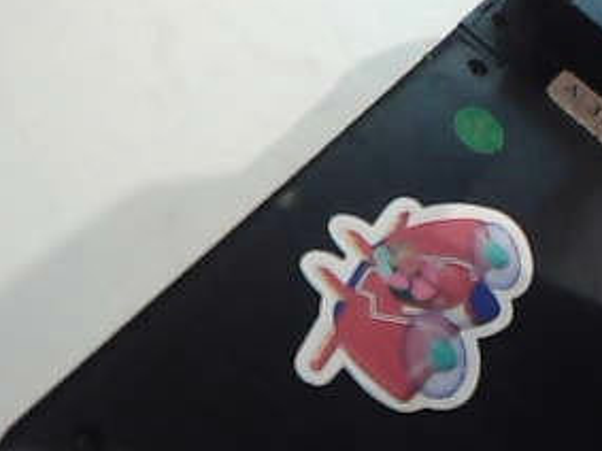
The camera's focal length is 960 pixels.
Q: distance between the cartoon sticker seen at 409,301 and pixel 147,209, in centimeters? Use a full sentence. The actual distance between the cartoon sticker seen at 409,301 and pixel 147,209 is close to 5.1 cm.
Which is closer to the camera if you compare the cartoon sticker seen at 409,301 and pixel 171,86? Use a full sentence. Looking at the cartoon sticker seen at 409,301 and pixel 171,86, what sits nearer the lens is the cartoon sticker seen at 409,301.
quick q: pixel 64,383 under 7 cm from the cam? no
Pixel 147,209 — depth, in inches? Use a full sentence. Measured from the camera, pixel 147,209 is 6.8 in away.
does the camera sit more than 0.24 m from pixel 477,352 no
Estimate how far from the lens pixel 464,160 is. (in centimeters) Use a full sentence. Relative to the camera, pixel 464,160 sits at a depth of 17.3 cm.
